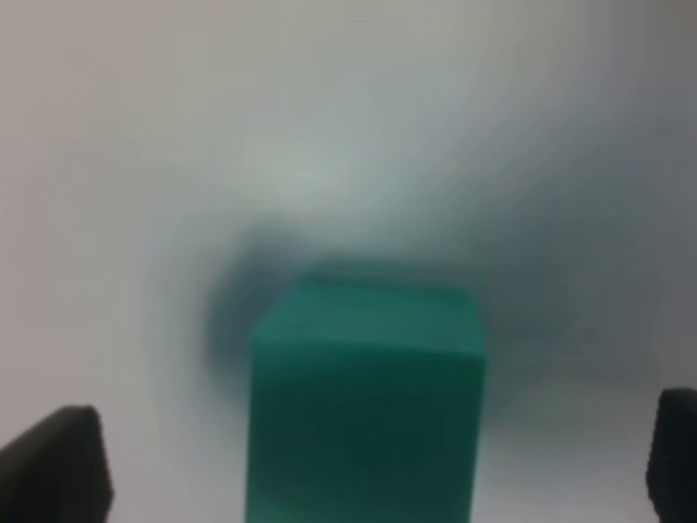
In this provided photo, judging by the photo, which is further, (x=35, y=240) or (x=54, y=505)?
(x=35, y=240)

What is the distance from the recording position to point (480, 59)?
0.425 feet

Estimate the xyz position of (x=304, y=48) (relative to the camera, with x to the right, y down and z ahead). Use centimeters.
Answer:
(-0.9, -4.3, 13.3)

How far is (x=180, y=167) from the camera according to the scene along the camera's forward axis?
0.140 m

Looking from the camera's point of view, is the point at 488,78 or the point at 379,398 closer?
the point at 379,398

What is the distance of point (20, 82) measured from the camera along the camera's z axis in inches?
5.51

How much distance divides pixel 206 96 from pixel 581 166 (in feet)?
0.251

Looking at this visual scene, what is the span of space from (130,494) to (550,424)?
9.6cm

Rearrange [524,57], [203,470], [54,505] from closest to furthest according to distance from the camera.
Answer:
1. [54,505]
2. [524,57]
3. [203,470]

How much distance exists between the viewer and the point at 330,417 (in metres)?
0.108

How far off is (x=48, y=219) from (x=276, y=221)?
0.050 meters

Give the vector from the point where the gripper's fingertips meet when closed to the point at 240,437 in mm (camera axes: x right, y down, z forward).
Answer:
(-27, 10, 30)

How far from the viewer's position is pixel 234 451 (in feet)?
0.495

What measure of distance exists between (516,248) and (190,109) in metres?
0.073

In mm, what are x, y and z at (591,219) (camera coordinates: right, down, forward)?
(48, -9, 133)

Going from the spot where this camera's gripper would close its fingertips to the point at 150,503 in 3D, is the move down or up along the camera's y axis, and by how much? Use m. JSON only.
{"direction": "down", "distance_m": 0.026}

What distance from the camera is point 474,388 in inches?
4.18

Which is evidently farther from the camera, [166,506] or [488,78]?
[166,506]

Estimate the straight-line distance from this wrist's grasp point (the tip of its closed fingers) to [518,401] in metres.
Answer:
0.039

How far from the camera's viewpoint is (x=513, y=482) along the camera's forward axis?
0.475 ft

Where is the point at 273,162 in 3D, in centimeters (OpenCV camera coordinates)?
(-1.6, -2.1, 13.7)

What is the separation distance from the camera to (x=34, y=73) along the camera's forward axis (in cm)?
13.9

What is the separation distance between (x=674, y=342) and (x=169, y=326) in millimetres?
106

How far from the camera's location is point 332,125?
0.442ft

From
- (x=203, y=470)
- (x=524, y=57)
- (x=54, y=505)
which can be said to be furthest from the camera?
(x=203, y=470)

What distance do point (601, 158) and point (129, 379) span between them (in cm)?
11.1

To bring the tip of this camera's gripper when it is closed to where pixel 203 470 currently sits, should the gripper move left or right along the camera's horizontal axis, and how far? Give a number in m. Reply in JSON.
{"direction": "left", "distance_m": 0.036}
